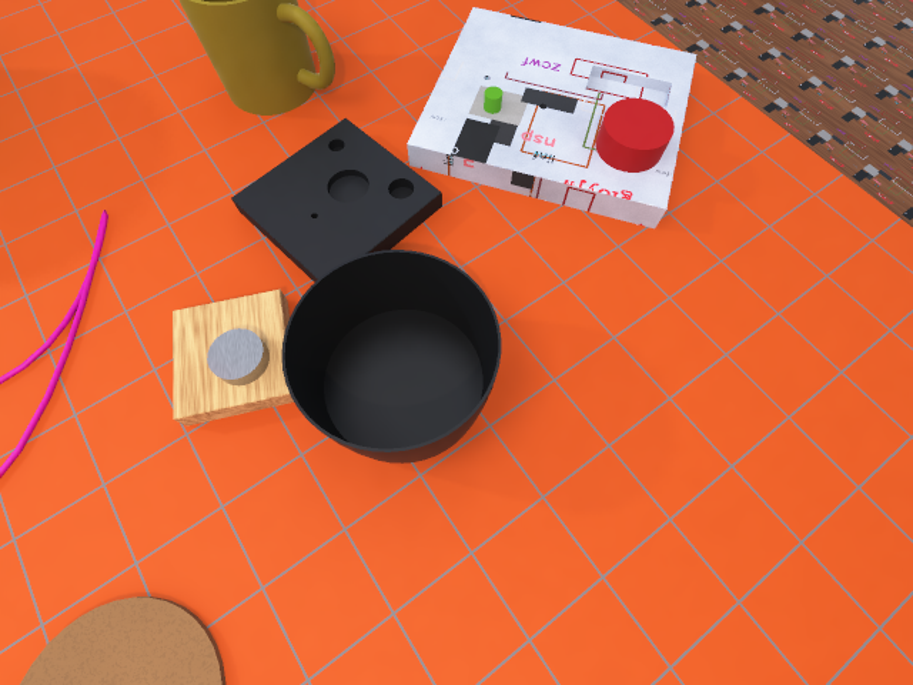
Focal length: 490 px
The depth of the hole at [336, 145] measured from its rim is 0.7cm.
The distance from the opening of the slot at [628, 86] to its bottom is 0.8cm.
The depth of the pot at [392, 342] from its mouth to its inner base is 5.4cm.
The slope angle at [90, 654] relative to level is 0 degrees.
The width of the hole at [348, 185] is 2.7cm.
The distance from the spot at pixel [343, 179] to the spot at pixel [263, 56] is 9.3cm.
